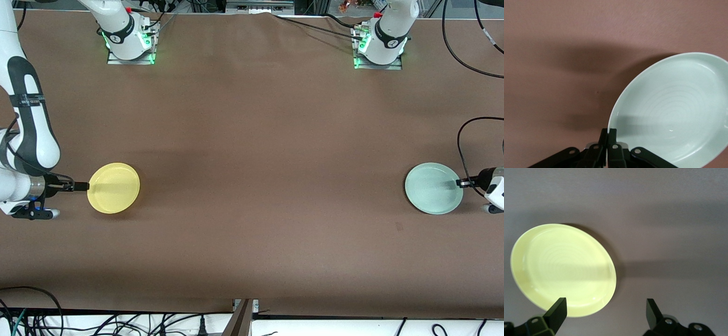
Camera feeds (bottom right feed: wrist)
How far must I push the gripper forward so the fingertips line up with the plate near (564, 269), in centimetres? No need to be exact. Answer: Roughly 8 cm ahead of the tips.
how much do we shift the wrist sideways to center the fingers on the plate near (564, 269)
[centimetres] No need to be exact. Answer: Should be 8 cm left.
